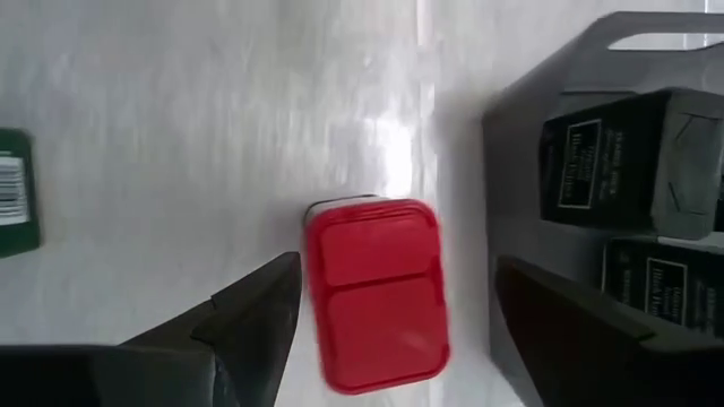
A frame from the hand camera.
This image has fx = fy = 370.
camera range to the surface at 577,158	0.177 metres
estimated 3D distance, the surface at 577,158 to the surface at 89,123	0.242 metres
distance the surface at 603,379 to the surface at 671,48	0.257 metres
